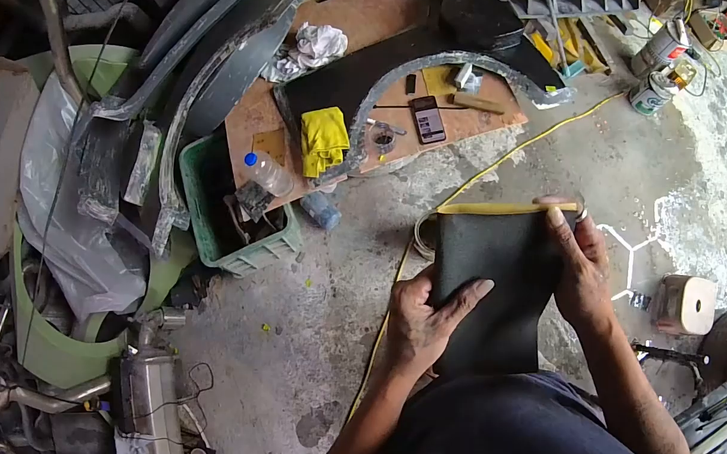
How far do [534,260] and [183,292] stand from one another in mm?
1579

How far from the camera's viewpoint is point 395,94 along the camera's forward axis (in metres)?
1.126

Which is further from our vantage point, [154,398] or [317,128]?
[154,398]

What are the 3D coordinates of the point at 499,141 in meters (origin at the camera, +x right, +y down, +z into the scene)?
(0.577, -0.387, 1.508)

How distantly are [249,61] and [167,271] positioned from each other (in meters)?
0.913

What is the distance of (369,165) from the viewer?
109.5 cm

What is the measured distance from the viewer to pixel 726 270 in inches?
46.79

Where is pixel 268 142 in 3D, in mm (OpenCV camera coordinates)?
(-321, -279, 1167)

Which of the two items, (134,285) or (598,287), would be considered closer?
(598,287)

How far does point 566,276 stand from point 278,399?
1.428 m

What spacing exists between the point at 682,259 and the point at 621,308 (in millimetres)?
437

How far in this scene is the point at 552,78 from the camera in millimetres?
1032

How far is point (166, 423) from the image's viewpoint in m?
1.258

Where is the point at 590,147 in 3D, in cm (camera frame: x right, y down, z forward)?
(101.9, -40.5, 144.4)

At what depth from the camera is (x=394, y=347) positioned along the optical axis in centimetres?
35.1

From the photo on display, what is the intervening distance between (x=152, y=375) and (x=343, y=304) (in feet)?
2.924

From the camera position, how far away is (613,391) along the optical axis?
0.291 metres

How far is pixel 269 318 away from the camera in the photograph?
1483 mm

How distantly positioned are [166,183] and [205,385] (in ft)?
3.292

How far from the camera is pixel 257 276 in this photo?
60.05 inches

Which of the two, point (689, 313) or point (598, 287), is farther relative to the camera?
point (689, 313)
